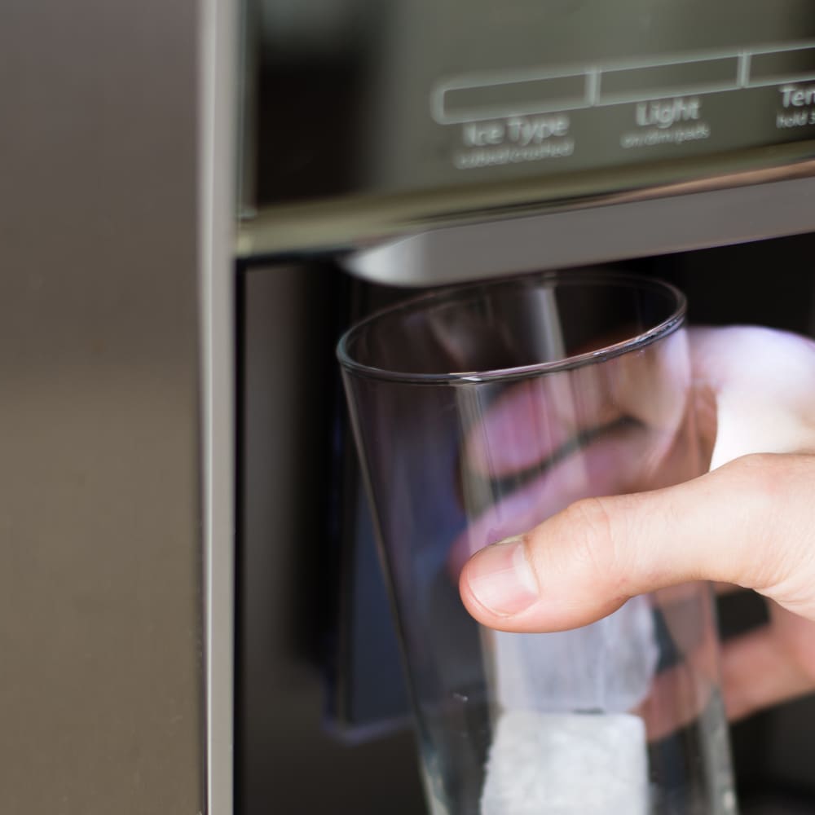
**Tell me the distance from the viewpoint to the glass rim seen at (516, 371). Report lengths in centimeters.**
33.4 cm

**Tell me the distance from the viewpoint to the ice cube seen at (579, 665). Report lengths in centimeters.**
38.0 cm

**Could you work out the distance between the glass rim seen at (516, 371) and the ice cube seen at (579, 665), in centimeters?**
8.2 cm

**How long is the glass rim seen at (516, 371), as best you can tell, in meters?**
0.074 m

